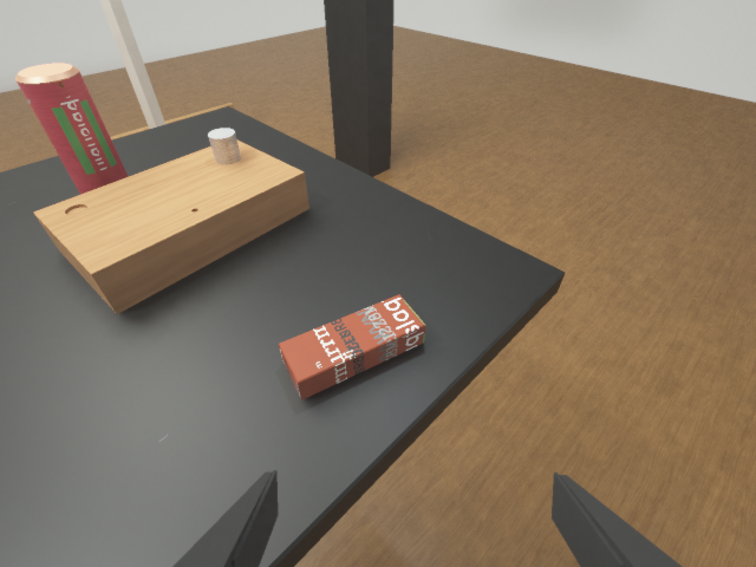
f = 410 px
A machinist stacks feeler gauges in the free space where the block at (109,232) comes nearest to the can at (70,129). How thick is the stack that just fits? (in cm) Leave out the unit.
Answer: 4.9
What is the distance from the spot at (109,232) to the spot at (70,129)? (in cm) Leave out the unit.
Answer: 14.6
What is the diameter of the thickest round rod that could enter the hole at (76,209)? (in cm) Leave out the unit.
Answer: 1.8
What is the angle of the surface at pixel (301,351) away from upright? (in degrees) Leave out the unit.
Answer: 90
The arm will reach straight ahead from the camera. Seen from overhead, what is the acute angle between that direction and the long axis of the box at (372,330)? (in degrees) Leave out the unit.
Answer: 60
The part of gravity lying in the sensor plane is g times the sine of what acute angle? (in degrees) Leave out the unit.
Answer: 47
